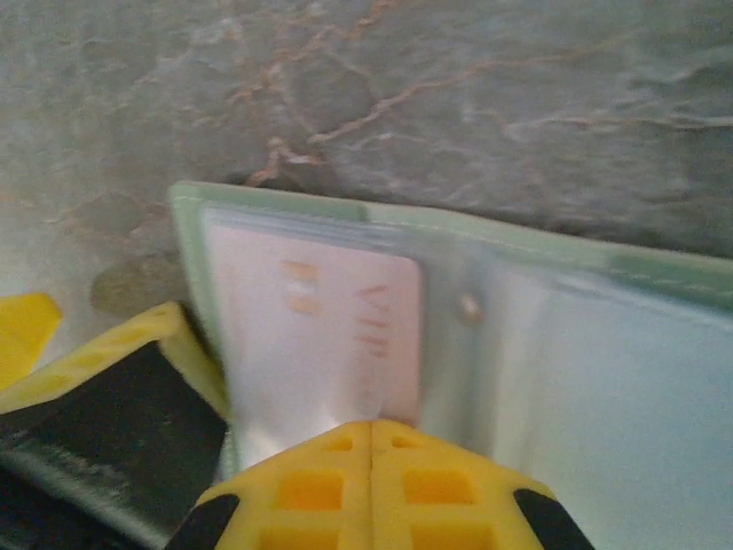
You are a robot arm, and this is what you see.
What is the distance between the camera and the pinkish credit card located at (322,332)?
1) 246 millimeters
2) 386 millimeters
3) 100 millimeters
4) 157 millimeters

3

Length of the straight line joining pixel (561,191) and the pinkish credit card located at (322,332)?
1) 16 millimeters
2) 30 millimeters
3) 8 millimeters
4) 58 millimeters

4

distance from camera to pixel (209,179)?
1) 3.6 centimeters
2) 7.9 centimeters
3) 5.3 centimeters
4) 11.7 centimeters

4

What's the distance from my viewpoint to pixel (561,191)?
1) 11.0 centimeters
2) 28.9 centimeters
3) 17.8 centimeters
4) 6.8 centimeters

4

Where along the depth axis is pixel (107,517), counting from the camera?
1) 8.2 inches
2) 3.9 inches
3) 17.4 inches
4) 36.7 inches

2

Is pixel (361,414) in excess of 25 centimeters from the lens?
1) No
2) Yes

1

